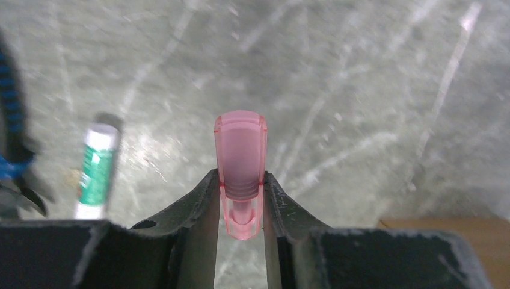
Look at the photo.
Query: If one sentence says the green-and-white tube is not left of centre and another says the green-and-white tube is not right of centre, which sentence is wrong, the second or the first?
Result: The first
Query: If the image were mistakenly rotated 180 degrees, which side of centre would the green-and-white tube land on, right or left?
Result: Right
